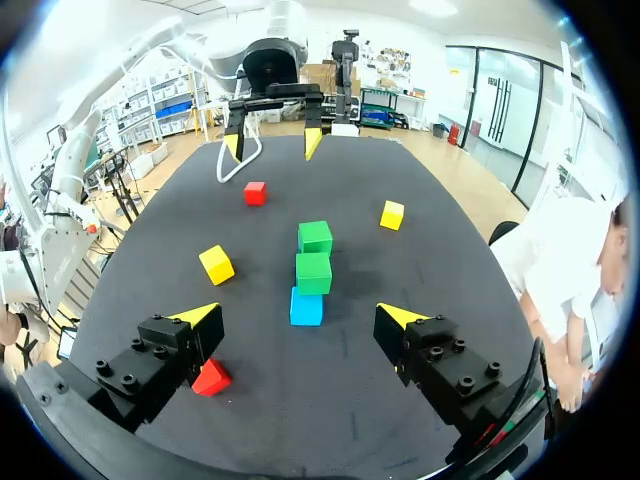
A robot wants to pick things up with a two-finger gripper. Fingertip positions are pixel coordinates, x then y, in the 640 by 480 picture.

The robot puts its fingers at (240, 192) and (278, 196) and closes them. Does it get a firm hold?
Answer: Yes

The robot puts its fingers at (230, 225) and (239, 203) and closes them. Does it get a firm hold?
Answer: No

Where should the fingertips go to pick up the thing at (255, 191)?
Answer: [[242, 197], [271, 197]]

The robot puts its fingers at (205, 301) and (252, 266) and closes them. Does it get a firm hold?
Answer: No

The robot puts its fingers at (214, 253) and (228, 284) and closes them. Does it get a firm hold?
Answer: Yes

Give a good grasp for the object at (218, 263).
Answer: [[201, 279], [236, 259]]

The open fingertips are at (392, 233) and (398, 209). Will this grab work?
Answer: Yes

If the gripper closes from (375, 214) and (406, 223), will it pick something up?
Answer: Yes

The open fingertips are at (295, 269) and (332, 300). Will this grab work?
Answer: Yes

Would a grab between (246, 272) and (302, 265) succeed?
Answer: No

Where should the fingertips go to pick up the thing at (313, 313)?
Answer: [[282, 289], [340, 293]]

